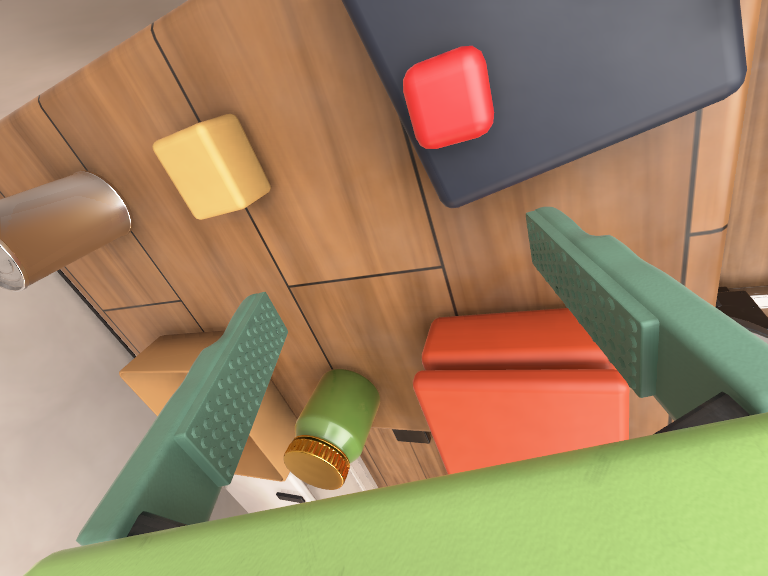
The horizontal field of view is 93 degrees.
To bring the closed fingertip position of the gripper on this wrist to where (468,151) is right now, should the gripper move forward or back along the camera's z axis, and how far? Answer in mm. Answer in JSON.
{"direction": "forward", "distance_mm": 19}

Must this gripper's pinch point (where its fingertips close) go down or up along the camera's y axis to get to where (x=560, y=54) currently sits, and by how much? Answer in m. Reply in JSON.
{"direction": "up", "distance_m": 0.083}

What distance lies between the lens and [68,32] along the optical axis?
0.56 m

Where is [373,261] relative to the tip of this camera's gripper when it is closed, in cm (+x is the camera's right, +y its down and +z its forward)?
(-1.3, -1.6, 13.1)

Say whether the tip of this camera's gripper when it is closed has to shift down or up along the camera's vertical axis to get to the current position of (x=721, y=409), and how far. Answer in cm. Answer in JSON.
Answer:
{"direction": "down", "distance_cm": 2.3}

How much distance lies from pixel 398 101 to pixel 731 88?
12.1 centimetres

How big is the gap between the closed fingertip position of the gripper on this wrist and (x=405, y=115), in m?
0.08

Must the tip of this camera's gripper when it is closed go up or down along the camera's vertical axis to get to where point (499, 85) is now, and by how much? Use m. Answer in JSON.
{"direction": "up", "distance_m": 0.077}

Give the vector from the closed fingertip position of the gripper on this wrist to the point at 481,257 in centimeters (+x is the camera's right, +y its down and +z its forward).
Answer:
(6.2, -1.7, 10.2)

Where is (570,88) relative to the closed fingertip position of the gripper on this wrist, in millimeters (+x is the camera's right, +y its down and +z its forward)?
(67, -73, -6)

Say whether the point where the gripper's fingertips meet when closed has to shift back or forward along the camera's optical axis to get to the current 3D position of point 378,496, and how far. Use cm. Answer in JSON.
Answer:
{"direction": "back", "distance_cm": 10.0}

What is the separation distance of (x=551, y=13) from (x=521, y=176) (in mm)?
59

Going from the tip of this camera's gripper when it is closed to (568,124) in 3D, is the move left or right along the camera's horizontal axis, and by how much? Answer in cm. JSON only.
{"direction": "right", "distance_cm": 7.0}

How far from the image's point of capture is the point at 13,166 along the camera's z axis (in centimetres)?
33.8

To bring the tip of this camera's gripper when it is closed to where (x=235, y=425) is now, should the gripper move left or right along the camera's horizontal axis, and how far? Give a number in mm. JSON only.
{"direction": "left", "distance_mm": 49}

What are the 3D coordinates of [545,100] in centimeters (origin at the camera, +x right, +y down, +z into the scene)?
(6.4, -7.4, 14.5)

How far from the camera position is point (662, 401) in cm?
8.0

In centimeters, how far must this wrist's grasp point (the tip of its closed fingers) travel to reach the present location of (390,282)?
13.8

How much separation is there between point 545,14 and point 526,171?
56 millimetres

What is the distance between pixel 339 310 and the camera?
0.32 m
